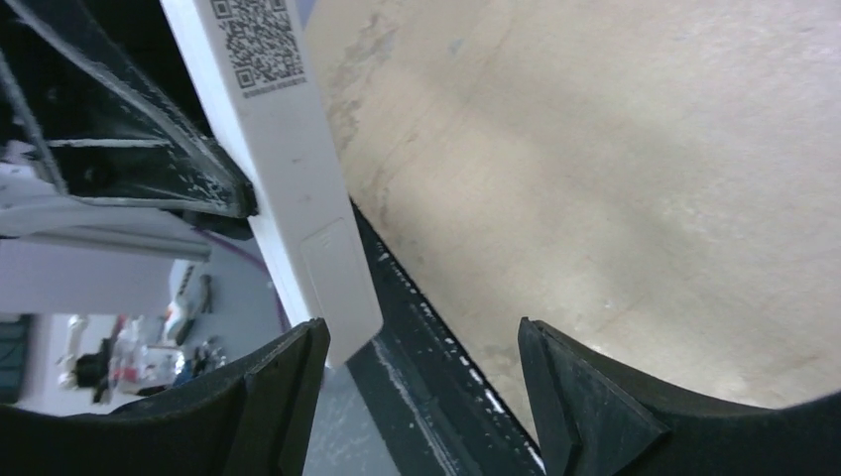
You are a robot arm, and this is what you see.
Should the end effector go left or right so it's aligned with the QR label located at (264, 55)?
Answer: left
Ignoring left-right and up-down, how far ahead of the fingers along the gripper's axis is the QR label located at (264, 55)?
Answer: 5.4 centimeters
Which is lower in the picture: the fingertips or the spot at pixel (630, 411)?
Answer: the spot at pixel (630, 411)
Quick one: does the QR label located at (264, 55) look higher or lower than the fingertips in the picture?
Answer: higher
